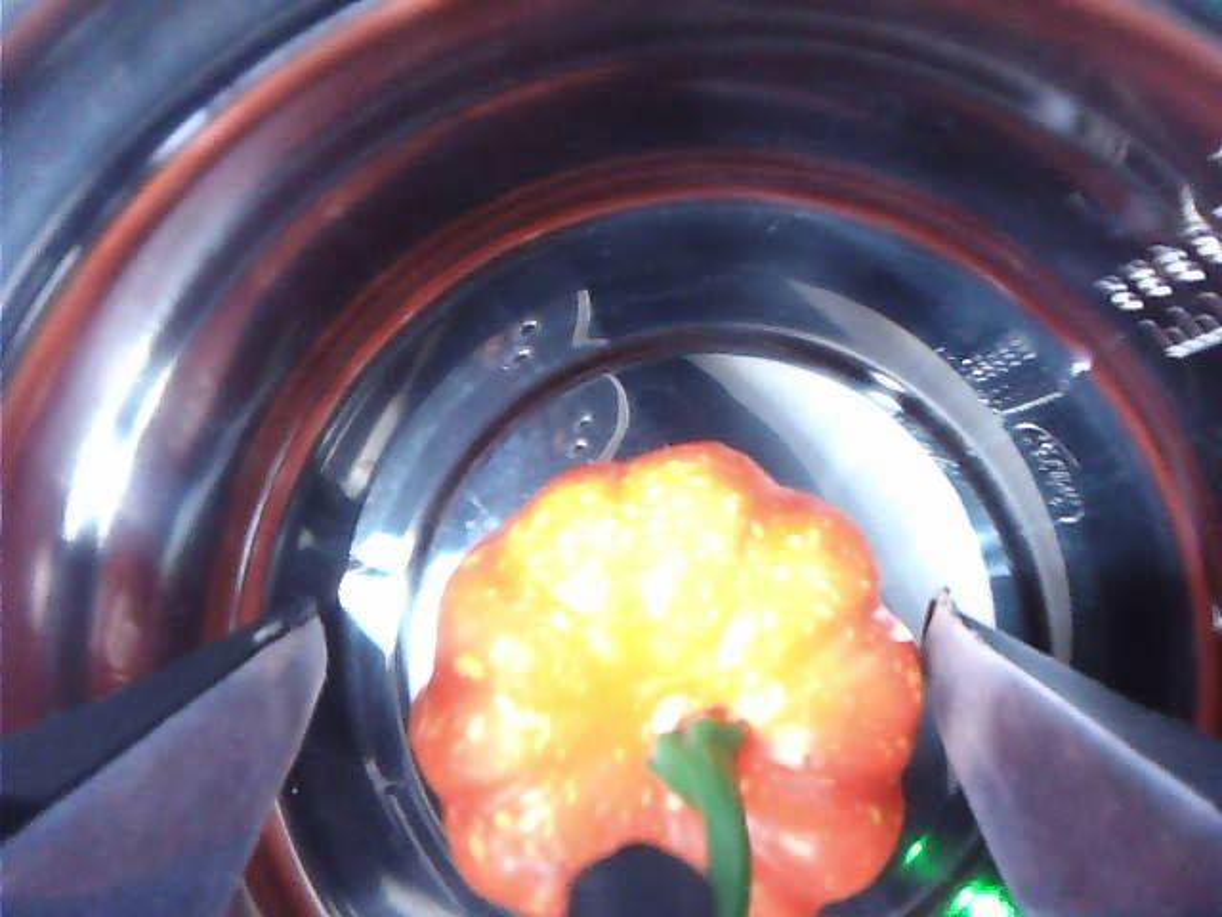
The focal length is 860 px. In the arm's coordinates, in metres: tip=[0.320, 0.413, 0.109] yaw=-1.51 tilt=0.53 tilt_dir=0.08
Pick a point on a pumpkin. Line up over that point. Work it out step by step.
Pumpkin: at (669, 669)
Going straight down, the gripper lands at: (625, 622)
Gap right in the picture ≈ 0.007 m
Gap up in the picture ≈ -0.005 m
Picture right, in the arm's axes = (cos(yaw), sin(yaw)) = (cos(-1.51), sin(-1.51)) = (0.061, -0.998)
Picture up, in the arm's axes = (-sin(yaw), cos(yaw)) = (0.998, 0.061)
Move = gap right · picture right + gap up · picture up = 0.007 · (0.061, -0.998) + (-0.005) · (0.998, 0.061) = (-0.005, -0.007) m
New position = tip + move = (0.320, 0.413) + (-0.005, -0.007) = (0.315, 0.406) m
Length of the move = √((-0.005)² + (-0.007)²) = 0.009 m
Lined up before the move (within 0.02 m)? 0.009 < 0.02, so yes
